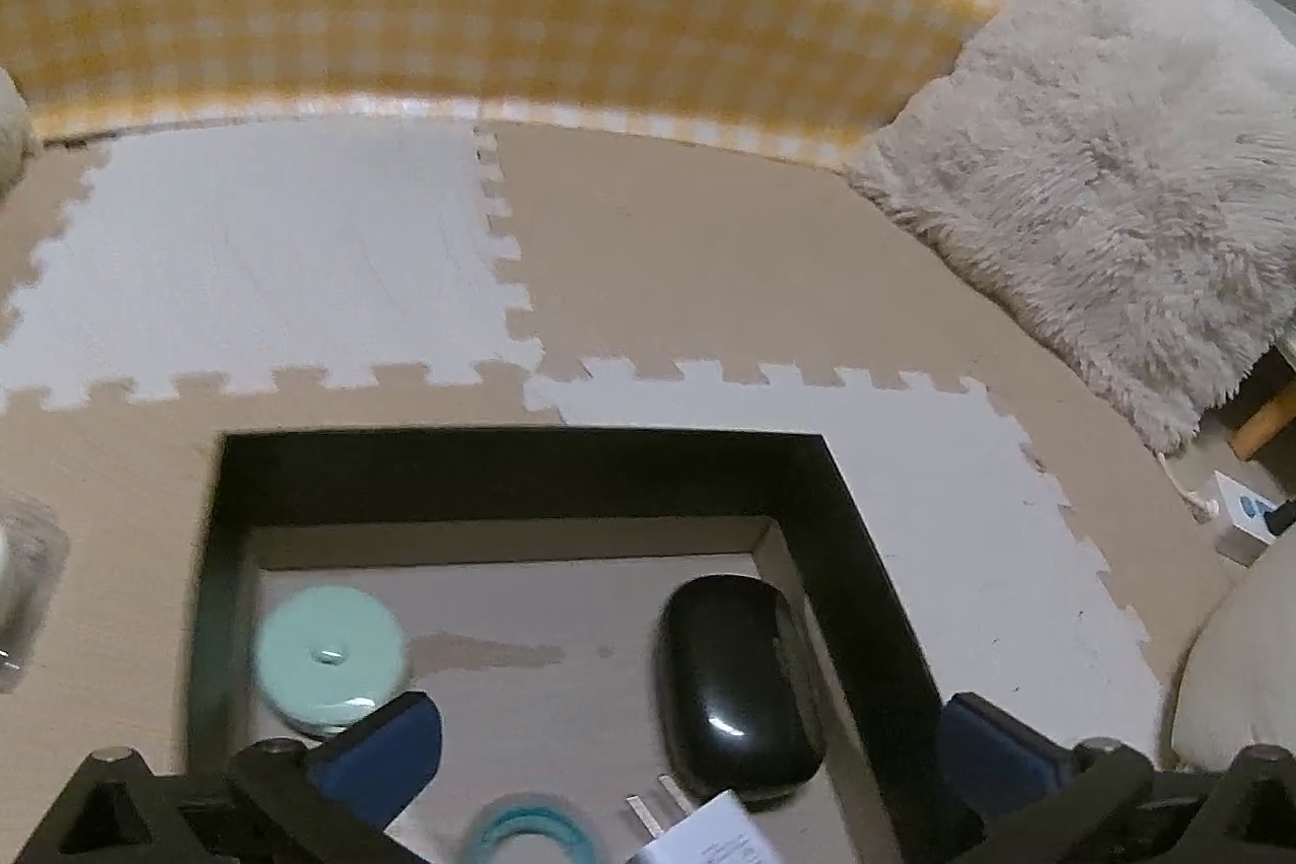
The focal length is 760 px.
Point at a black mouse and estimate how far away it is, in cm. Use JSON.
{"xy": [739, 714], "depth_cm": 22.6}
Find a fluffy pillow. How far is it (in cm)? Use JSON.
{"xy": [1128, 160], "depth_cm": 42.6}
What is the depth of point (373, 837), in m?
0.073
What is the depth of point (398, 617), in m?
0.240
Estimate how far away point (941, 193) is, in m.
0.534
